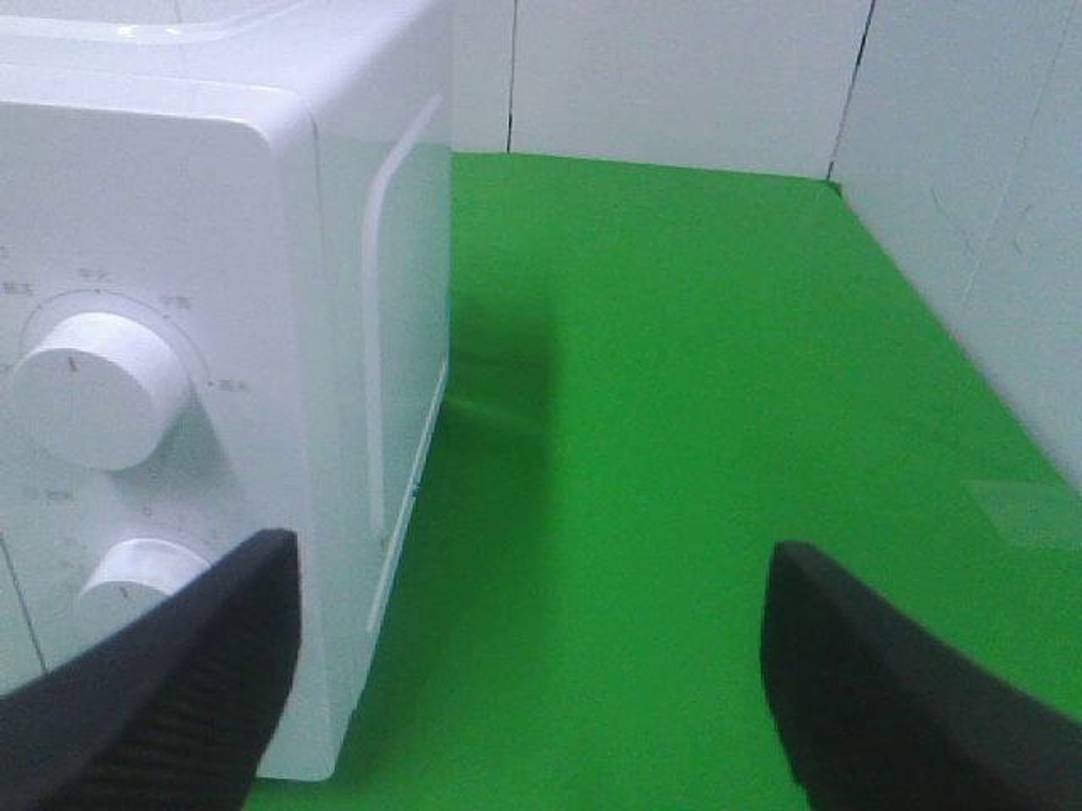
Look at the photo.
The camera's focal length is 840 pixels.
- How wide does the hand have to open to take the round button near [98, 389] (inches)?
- 1.5 in
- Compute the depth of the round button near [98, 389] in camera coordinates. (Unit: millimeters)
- 202 mm
